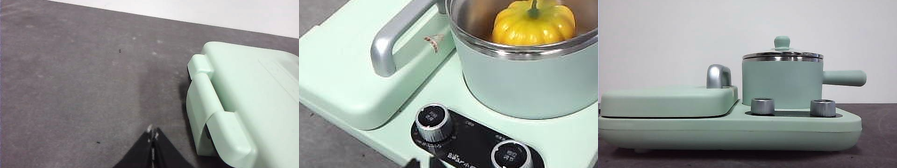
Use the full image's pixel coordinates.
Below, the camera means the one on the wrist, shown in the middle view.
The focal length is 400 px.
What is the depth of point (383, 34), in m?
0.41
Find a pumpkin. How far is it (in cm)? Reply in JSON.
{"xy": [534, 21], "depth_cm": 38.9}
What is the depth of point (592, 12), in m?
0.38
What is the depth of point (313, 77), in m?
0.45
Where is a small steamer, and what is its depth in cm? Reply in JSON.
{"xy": [541, 72], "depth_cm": 32.9}
